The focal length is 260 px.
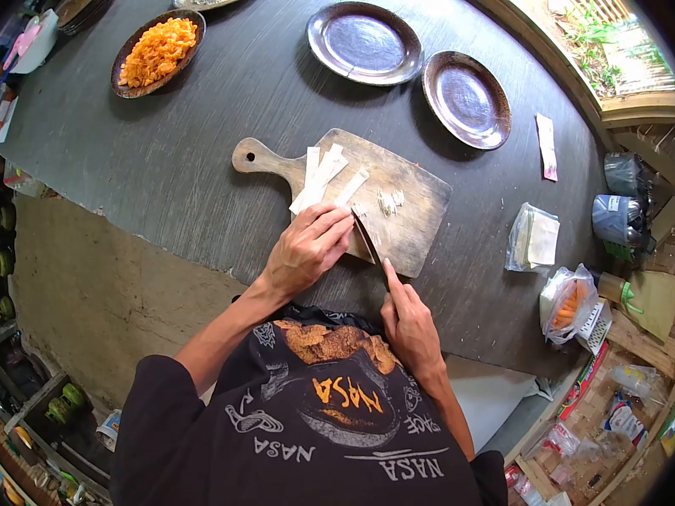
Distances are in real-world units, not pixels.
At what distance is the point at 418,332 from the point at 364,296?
4.28 inches

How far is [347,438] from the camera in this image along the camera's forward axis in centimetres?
17.2

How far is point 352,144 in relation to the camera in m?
0.342

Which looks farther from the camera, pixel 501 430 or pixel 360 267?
pixel 501 430

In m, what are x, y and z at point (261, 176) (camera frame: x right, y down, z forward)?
(-0.105, -0.109, 0.342)

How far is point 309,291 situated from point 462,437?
1.224 feet

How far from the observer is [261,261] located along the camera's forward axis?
36.5 cm

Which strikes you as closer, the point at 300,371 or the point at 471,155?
the point at 300,371

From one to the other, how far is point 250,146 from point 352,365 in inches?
11.92

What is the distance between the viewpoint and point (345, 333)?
315mm

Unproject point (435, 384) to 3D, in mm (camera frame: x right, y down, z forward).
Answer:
(148, 191, 326)

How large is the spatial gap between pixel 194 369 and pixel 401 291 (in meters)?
0.323

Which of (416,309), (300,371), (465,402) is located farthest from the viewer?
(465,402)

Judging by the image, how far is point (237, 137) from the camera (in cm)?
32.5

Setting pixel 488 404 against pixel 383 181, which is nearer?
pixel 383 181

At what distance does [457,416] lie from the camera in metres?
0.333

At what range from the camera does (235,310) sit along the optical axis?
33.4 cm

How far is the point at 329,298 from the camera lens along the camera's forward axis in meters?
0.391

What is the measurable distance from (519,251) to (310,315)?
420 mm

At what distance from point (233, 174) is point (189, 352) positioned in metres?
0.268

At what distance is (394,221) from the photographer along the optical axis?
0.375 metres

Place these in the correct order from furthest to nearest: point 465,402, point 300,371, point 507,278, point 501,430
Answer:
point 501,430
point 465,402
point 507,278
point 300,371

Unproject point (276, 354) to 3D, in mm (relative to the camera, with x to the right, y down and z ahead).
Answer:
(-71, 118, 279)
